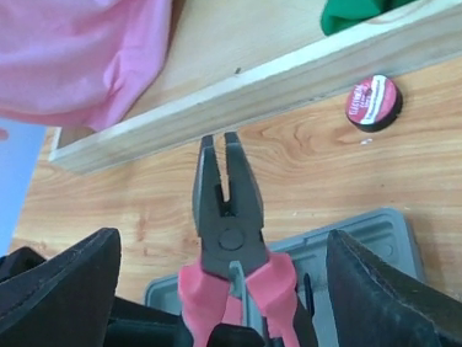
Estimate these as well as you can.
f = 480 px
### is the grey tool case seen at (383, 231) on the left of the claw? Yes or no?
No

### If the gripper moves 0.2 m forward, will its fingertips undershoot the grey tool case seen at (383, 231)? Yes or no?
No

